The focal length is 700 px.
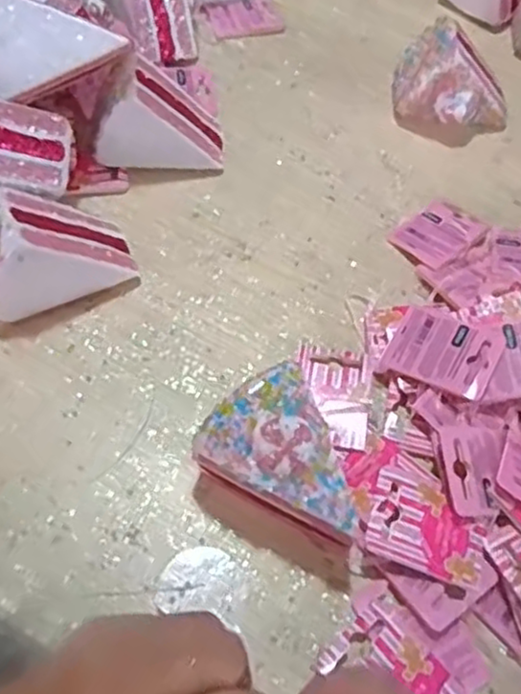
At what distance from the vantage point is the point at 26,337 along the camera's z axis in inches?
16.53

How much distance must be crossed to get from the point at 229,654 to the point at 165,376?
0.611ft

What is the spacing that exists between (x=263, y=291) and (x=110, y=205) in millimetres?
124

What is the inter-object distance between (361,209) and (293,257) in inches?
2.67

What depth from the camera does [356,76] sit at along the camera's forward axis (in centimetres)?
56.4

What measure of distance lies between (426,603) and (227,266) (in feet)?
0.753

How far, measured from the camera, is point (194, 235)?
0.466m

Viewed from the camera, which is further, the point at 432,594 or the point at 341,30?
the point at 341,30

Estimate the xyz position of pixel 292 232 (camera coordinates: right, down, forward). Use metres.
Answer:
(0.023, -0.081, 0.475)

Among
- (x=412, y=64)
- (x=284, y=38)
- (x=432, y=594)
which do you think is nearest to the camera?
(x=432, y=594)

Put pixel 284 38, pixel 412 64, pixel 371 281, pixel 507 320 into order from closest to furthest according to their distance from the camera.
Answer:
pixel 507 320
pixel 371 281
pixel 412 64
pixel 284 38

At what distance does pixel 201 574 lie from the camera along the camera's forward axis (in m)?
0.366

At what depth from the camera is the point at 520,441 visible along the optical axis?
1.290 feet

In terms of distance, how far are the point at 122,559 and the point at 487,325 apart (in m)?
0.240

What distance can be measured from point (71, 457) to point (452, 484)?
0.666ft

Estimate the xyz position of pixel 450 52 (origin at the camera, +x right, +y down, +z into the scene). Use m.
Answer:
(0.138, -0.215, 0.486)

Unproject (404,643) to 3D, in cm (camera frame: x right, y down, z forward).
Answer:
(6.9, 14.0, 34.7)

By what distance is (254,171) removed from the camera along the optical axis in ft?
1.630

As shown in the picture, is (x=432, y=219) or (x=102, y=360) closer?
(x=102, y=360)

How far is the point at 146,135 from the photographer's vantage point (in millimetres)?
461

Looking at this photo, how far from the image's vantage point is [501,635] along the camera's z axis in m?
0.358

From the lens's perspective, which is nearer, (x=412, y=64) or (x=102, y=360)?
(x=102, y=360)

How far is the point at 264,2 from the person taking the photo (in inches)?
23.39
